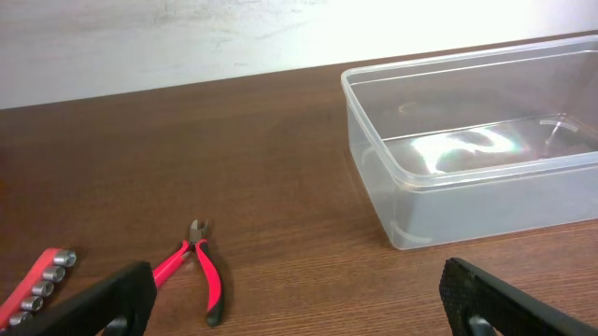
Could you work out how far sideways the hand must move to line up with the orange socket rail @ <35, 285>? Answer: Left: 22.3 cm
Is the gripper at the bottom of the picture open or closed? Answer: The gripper is open.
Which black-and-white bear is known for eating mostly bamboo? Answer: The giant panda
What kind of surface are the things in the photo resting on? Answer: A dark brown wood-grain surface
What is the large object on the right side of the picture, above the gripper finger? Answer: An empty clear plastic bin
